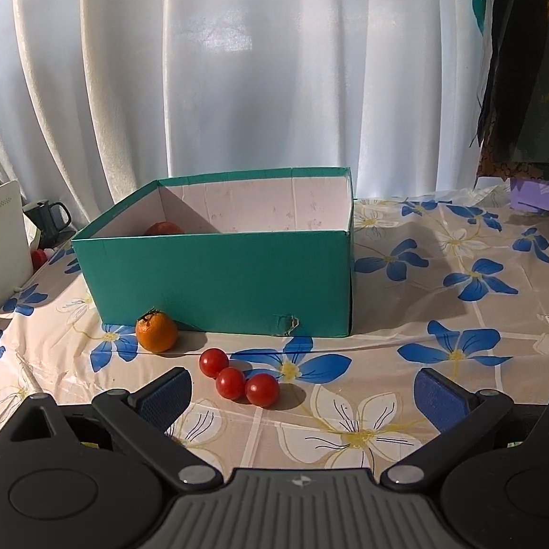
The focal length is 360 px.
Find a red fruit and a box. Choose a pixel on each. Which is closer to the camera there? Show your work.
Red fruit: pixel (262, 389), depth ~ 25.8 cm
Box: pixel (262, 261), depth ~ 29.0 cm
Compare the depths: 25.8 < 29.0
Closer: red fruit
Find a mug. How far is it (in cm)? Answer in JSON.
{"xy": [37, 211], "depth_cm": 55.4}
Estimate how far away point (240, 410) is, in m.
0.263
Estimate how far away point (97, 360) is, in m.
0.314
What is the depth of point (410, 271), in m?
0.415
